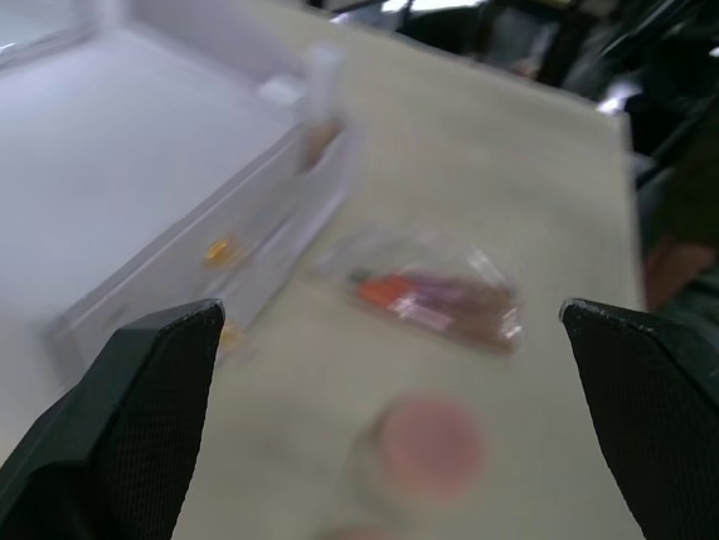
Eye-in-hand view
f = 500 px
Which object, the spot at 627,263 or the spot at 466,364, has more distance to the camera? Reply in plain English.

The spot at 627,263, I'd say.

Please report the distance between the lens and the spot at 421,302. Reply in plain English.

It's 33.9 centimetres away.

Say how far the spot at 630,371 is from the spot at 421,302. Reply in plain English.

roughly 26.0 centimetres

Could you estimate how far the spot at 285,144 is from the camera? Reply in plain English.

It's about 23.8 centimetres away.

